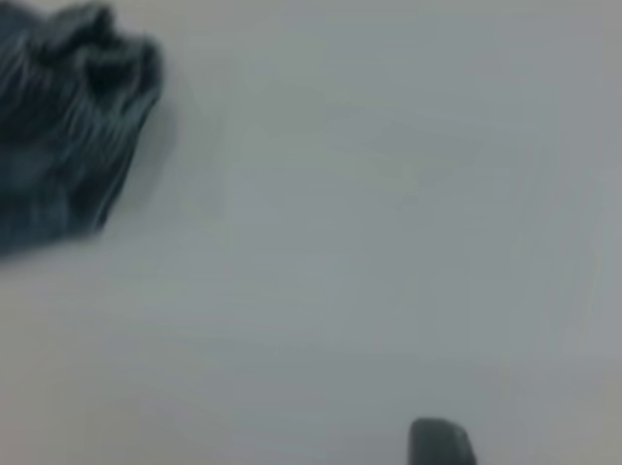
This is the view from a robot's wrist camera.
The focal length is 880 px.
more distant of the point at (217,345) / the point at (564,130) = the point at (564,130)
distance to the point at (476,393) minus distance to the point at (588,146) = -127 mm
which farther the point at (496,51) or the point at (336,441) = the point at (496,51)
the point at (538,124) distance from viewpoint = 634 mm
